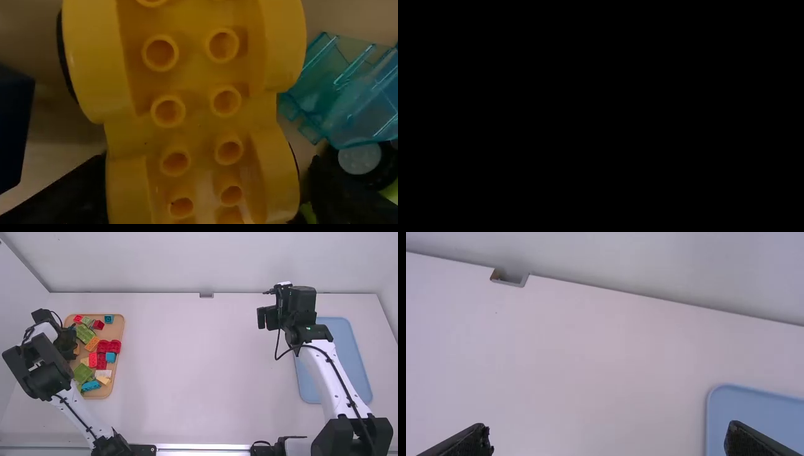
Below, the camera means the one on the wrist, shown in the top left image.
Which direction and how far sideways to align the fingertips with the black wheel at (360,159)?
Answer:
It comes to 5.8 centimetres right.
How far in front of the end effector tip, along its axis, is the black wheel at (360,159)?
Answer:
0.6 centimetres forward.
